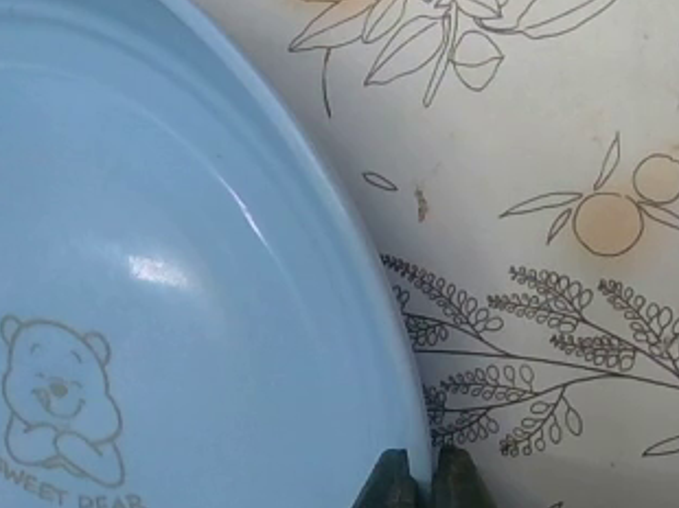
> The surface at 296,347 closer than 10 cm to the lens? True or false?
false
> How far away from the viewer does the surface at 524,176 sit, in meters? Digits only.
0.147
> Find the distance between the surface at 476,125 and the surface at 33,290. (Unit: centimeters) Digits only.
10.0
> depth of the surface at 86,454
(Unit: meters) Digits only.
0.191
